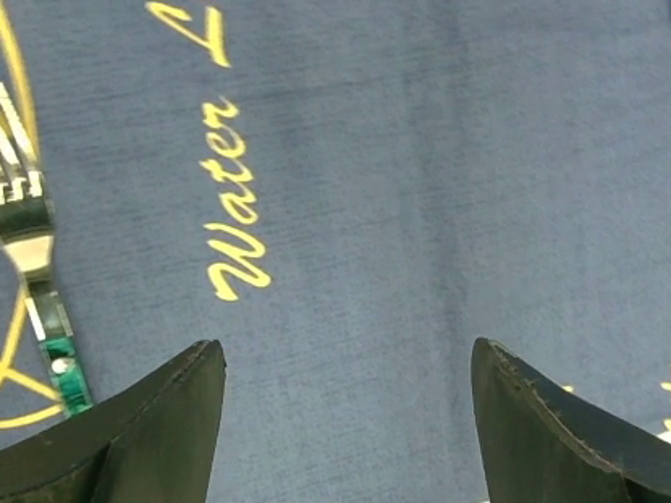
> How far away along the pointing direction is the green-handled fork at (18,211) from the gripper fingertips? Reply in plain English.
The green-handled fork at (18,211) is 9.6 cm ahead.
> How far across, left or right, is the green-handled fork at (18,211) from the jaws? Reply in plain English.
12.9 cm left or so.
